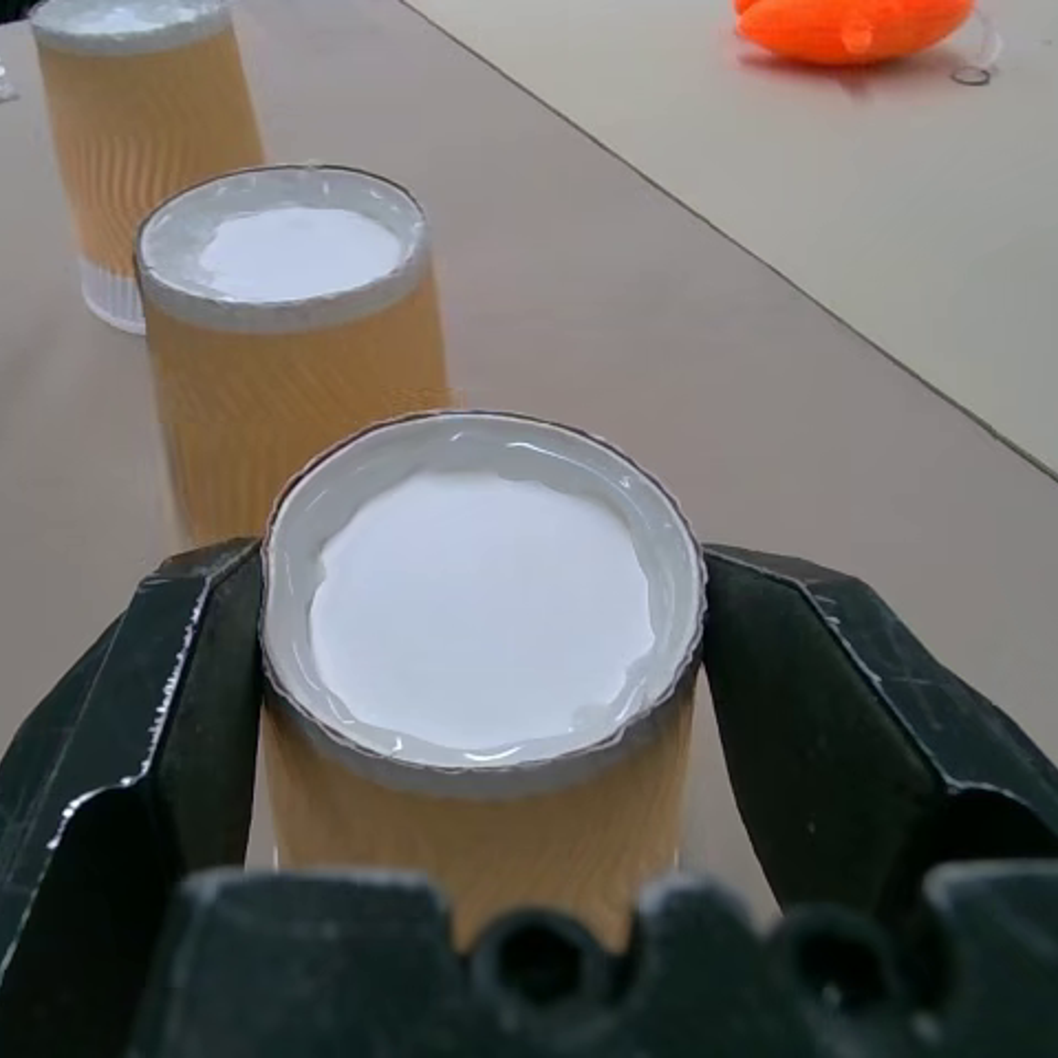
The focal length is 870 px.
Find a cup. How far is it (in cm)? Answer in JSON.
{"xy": [146, 82], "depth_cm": 23.5}
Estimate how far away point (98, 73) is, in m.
0.23
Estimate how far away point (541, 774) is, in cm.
8.3
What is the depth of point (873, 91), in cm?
44.7
